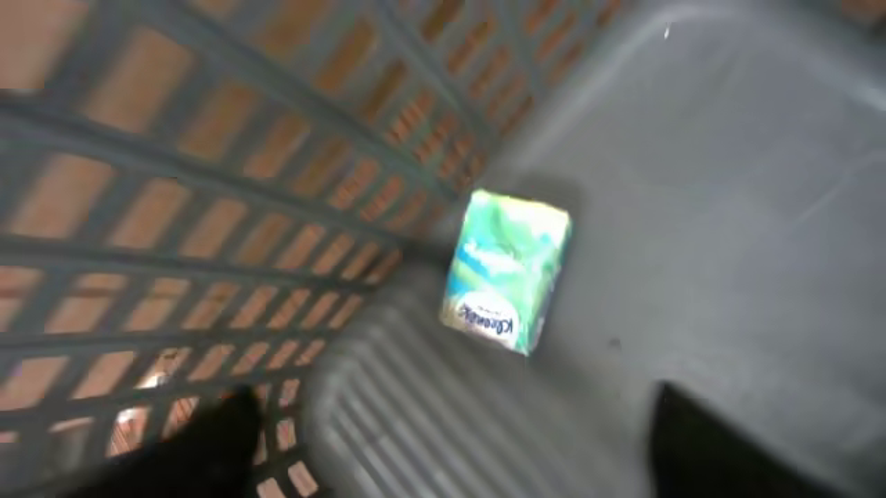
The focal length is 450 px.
- I'm about to grab the tissue pack at (x=508, y=271). How wide is it? Measure in inches. Tell me briefly.
- In reality, the tissue pack at (x=508, y=271) is 2.1 inches wide.
- depth from camera for the tissue pack at (x=508, y=271)
Measure in inches. Tell me briefly.
- Relative to the camera, the tissue pack at (x=508, y=271) sits at a depth of 9.0 inches.
